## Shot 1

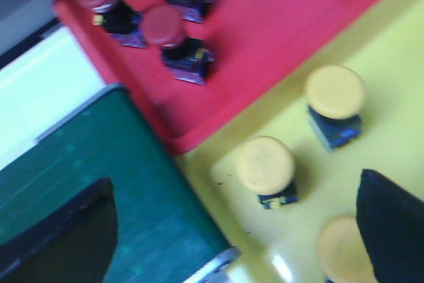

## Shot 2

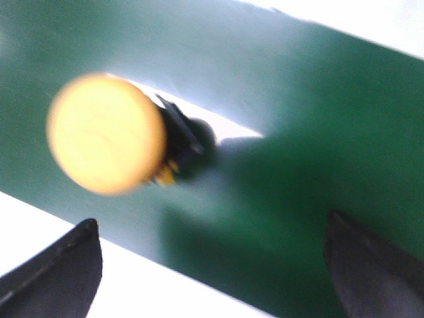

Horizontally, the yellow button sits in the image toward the left.
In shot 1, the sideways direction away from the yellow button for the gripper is left.
